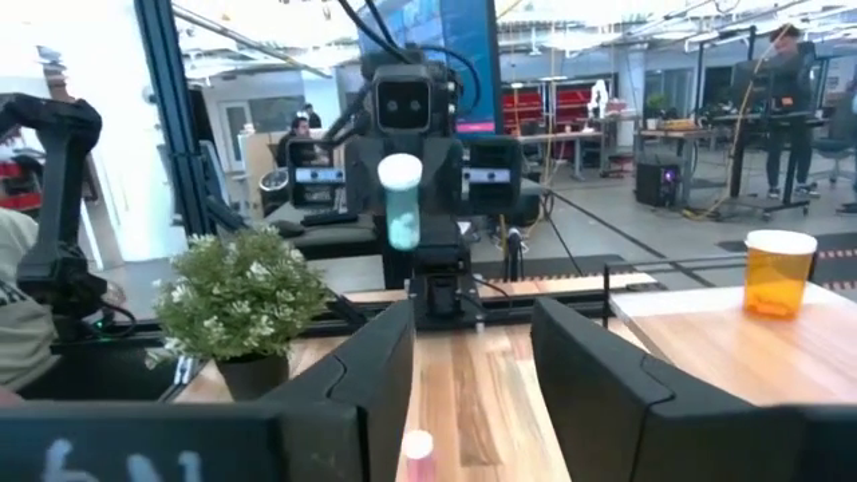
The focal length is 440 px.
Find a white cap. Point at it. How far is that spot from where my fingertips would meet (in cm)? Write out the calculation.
Where the fingertips would meet: pixel (473, 318), depth ≈ 10.9 cm
White cap: pixel (406, 181), depth ≈ 27.4 cm
Forward = object depth - fingertip depth = 27.4 - 10.9 = 16.5 cm
Right of the fingertips ≈ -2.6 cm
Down from the fingertips ≈ -5.8 cm
Total distance = √(forward² + right² + down²) = √(16.5² + (-2.6)² + (-5.8)²) = 17.7 cm
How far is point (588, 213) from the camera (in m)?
4.87
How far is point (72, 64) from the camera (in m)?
3.67
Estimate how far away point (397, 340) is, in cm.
7.9
